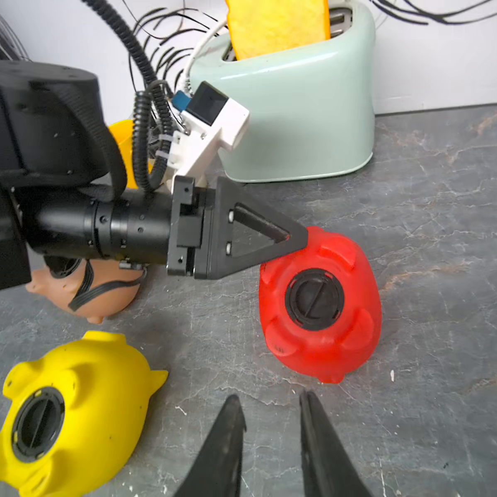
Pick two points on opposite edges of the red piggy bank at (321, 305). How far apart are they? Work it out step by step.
Physical size ≈ 9.5 cm
Opposite edges: (268, 348), (370, 268)
Size in the image = √((370 - 268)² + (348 - 268)²) = 130 px
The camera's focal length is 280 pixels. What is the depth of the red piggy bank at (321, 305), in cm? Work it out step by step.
Distance from the camera = focal length × physical size / size in the image = 280 × 9.5 / 130 = 20.5 cm
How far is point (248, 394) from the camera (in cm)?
27.1
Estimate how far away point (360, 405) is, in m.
0.241
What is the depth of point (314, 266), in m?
0.216
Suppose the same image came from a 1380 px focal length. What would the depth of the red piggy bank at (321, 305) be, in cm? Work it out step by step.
Distance from the camera = focal length × physical size / size in the image = 1380 × 9.5 / 130 = 100.8 cm
